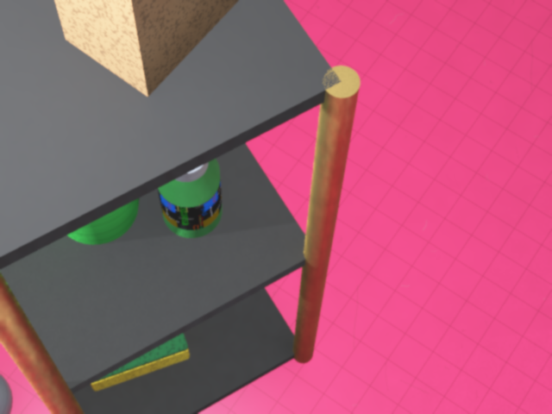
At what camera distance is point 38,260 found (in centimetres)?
79.8

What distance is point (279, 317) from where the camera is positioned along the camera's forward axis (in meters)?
1.040

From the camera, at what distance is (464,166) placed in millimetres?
1125

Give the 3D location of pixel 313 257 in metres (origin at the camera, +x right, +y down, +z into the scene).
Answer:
(0.027, 0.036, 0.789)

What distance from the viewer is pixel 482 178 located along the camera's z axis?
1.120m

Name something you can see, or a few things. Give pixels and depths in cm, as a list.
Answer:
- bottle [193,201]: 74.9 cm

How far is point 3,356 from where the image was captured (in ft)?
3.391

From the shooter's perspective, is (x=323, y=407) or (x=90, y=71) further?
(x=323, y=407)

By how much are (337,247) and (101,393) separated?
269 mm

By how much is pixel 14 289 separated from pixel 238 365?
292 millimetres

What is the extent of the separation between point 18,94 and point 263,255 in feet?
0.910

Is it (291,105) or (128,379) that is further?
(128,379)

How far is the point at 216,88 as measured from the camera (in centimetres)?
57.9

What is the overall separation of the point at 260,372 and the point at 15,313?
0.462 m

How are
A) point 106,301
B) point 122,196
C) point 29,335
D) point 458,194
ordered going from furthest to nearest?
point 458,194 > point 106,301 > point 29,335 > point 122,196

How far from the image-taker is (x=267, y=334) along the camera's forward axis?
1.033 metres

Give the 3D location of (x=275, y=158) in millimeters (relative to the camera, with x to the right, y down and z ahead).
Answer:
(0, -50, 1125)

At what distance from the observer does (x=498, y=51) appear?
118.3cm
